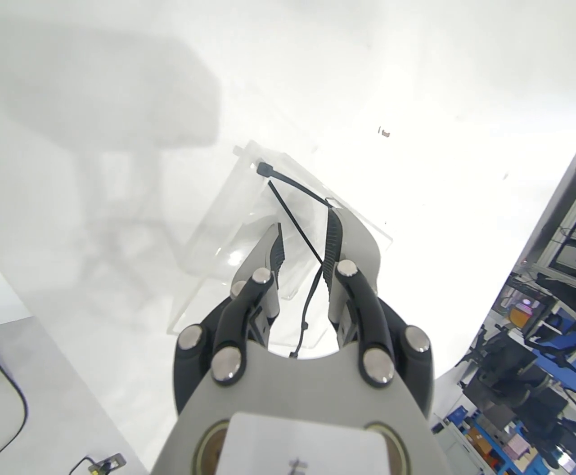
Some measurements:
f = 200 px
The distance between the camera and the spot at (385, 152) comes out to 151 millimeters.
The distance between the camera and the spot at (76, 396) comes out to 125 millimeters.
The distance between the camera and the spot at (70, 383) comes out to 120 millimeters.
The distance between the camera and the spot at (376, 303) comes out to 73 millimeters.
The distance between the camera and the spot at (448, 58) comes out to 141 millimeters.
